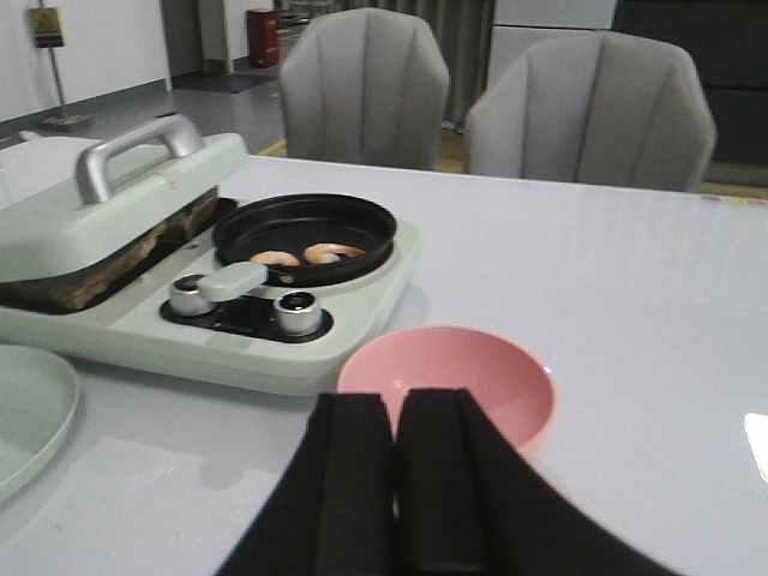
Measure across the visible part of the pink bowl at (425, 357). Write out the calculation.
True size: about 13.0 cm
Edge pixels: (344, 365), (555, 401)
Apparent size = sqrt((555 - 344)^2 + (401 - 365)^2) = 214 px
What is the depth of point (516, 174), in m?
1.283
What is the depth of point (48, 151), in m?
1.000
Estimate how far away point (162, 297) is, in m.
0.455
